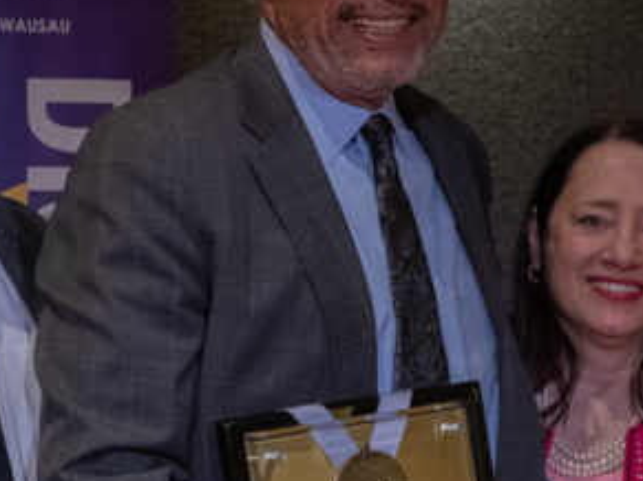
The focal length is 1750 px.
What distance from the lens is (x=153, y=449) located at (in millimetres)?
2108

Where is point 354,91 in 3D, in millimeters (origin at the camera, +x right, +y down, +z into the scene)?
(44, -202, 2394)

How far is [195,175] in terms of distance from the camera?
2.20m

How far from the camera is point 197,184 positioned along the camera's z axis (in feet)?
7.20

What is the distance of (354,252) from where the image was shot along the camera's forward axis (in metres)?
2.26

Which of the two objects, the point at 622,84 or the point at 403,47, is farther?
the point at 622,84

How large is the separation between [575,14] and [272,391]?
334 cm

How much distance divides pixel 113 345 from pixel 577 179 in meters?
0.93

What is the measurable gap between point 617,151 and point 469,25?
263 centimetres

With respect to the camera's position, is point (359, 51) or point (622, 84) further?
point (622, 84)

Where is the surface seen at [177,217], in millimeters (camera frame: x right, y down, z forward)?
(-179, -29, 2173)

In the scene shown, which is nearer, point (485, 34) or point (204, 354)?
point (204, 354)

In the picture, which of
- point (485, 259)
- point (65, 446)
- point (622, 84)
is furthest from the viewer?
point (622, 84)

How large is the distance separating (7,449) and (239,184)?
18.4 inches

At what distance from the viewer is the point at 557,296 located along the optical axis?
2727 millimetres

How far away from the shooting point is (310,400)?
220 centimetres

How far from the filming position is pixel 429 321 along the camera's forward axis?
2351 millimetres

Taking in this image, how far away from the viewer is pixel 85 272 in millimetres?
2169

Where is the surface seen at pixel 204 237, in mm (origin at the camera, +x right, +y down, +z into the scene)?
(-147, -4, 2187)

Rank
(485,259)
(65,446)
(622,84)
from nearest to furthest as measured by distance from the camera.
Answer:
1. (65,446)
2. (485,259)
3. (622,84)

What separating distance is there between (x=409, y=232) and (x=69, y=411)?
0.55 meters

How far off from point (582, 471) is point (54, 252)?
88 cm

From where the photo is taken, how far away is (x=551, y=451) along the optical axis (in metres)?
2.69
